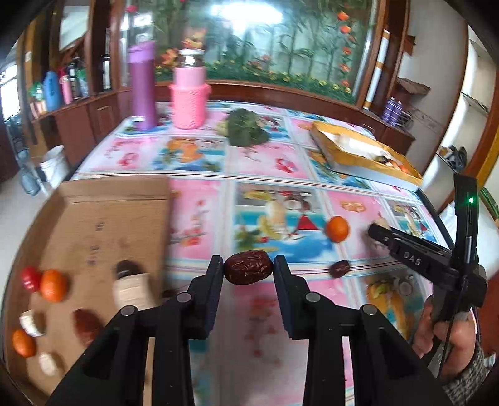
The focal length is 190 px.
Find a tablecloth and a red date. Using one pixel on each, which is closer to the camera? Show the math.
Tablecloth: at (274, 162), depth ≈ 33.2 cm
Red date: at (248, 272), depth ≈ 11.0 cm
Compare the depths: 11.0 < 33.2
Closer: red date
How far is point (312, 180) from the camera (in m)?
0.310
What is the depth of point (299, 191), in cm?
28.3
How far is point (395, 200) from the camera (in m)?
0.315
